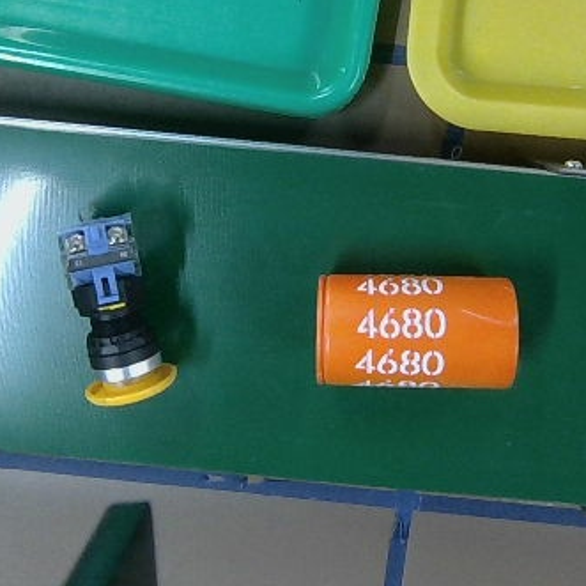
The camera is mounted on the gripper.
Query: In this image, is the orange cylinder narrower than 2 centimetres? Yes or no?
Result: No.
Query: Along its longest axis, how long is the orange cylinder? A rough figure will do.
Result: 8 centimetres.
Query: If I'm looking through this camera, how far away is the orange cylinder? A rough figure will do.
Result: 32 centimetres.
